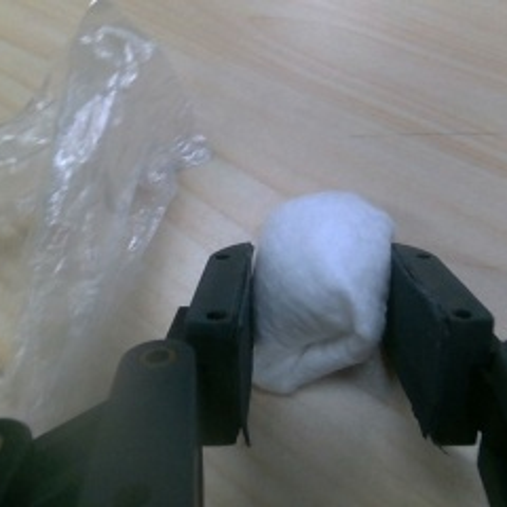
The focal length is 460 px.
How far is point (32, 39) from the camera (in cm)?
17.0
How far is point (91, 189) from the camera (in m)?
0.103
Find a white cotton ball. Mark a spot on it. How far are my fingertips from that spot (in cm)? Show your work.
Where the fingertips would meet: pixel (314, 288), depth ~ 11.2 cm
White cotton ball: pixel (324, 248), depth ~ 8.9 cm
Ahead = object depth - fingertip depth = 8.9 - 11.2 = -2.3 cm
Right of the fingertips ~ 0.0 cm
Down from the fingertips ~ -0.9 cm
Total distance = sqrt(ahead**2 + right**2 + down**2) = sqrt((-2.3)**2 + 0.0**2 + (-0.9)**2) = 2.5 cm
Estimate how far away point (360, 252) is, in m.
0.091
